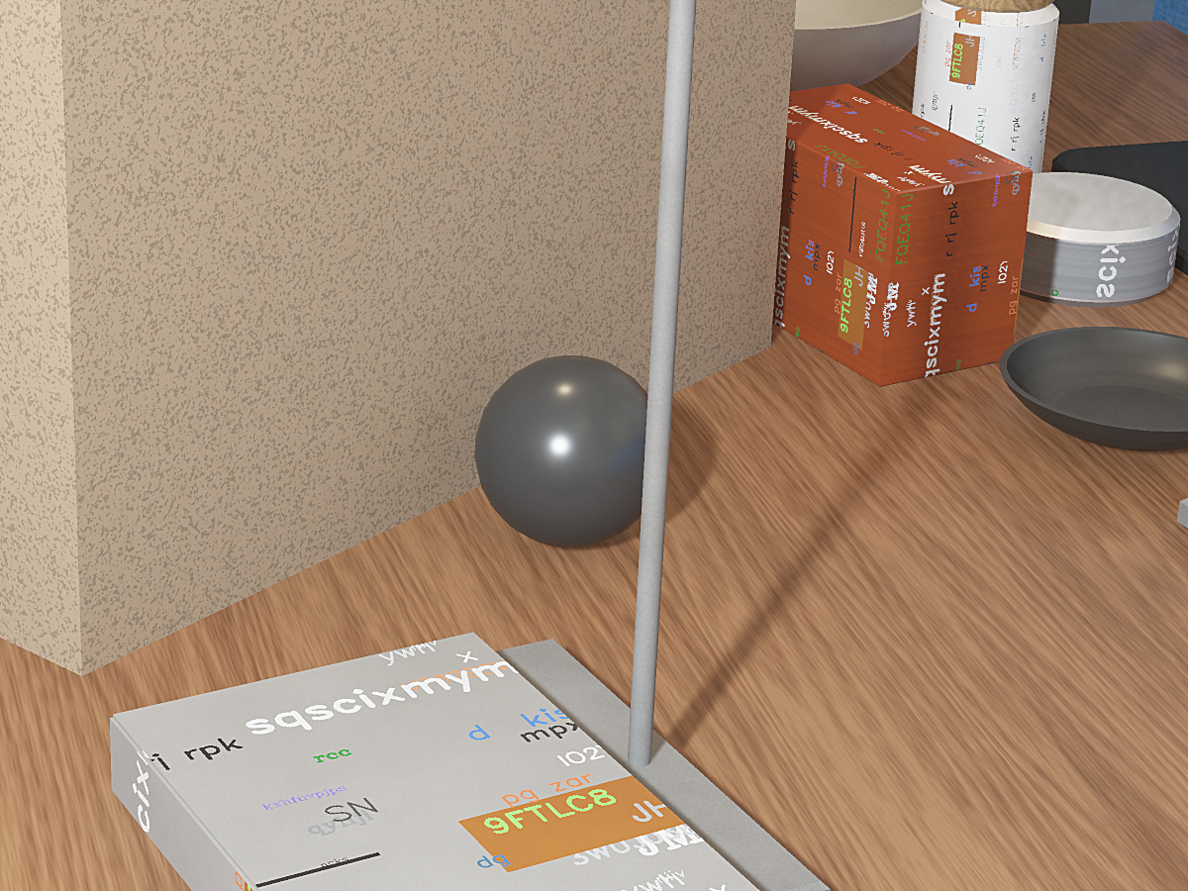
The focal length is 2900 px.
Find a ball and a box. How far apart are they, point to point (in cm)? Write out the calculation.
Ball: at (564, 450), depth ~ 97.1 cm
Box: at (896, 239), depth ~ 113.0 cm
Difference across the image ~ 15.2 cm
Depth difference = 113.0 - 97.1 = 15.9 cm
Straight-line distance = sqrt(difference across the image**2 + depth difference**2) = sqrt(15.2**2 + 15.9**2) = 22.0 cm
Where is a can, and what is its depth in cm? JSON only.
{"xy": [1097, 241], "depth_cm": 123.1}
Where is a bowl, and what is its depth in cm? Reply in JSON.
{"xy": [1105, 384], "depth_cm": 115.7}
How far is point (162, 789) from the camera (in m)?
0.811
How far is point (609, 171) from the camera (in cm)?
106.2
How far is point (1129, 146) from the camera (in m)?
1.424
